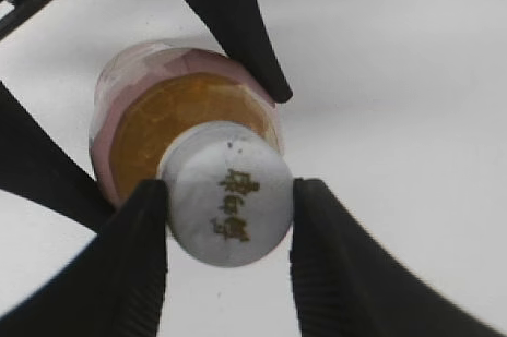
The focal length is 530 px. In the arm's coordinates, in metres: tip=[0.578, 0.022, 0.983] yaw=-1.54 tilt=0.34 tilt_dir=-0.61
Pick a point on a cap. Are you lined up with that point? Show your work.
Cap: at (228, 208)
Going straight down, the gripper lands at: (231, 220)
Error right in the picture ~ -0.001 m
Error up in the picture ~ 0.004 m
Picture right, in the arm's axes = (cos(yaw), sin(yaw)) = (cos(-1.54), sin(-1.54)) = (0.031, -1.000)
Picture up, in the arm's axes = (-sin(yaw), cos(yaw)) = (1.000, 0.031)
Move = error right * picture right + error up * picture up = -0.001 * (0.031, -1.000) + 0.004 * (1.000, 0.031) = (0.004, 0.001) m
Goal = tip + move = (0.578, 0.022) + (0.004, 0.001) = (0.582, 0.023) m
Distance to move = sqrt(0.004**2 + 0.001**2) = 0.004 m
Lined up (within 0.02 m)? 0.004 < 0.02, so yes
